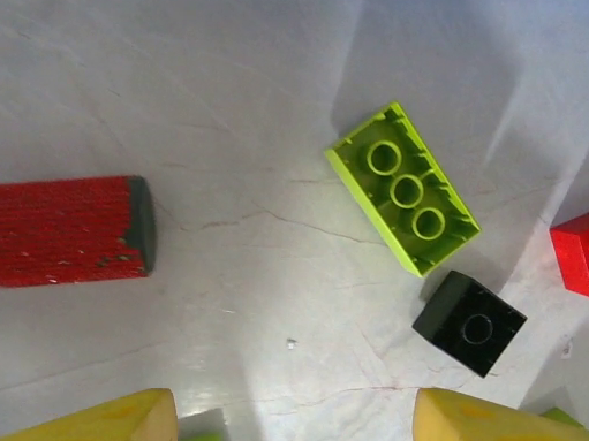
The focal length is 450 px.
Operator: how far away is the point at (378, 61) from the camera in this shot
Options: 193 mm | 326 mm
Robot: 193 mm
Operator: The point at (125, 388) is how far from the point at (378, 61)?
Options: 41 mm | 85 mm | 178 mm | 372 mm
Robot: 178 mm
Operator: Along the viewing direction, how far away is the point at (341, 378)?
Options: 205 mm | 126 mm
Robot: 205 mm
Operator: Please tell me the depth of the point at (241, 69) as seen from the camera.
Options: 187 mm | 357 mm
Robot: 187 mm
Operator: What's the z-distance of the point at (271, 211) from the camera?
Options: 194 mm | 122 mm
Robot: 194 mm
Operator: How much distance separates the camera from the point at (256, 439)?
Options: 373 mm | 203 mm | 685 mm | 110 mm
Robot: 203 mm
